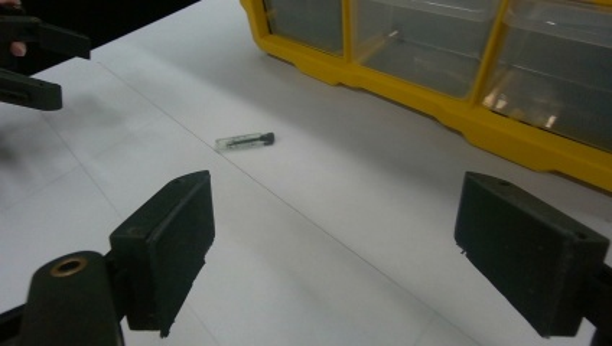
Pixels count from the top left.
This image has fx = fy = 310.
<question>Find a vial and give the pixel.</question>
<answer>(246, 142)</answer>
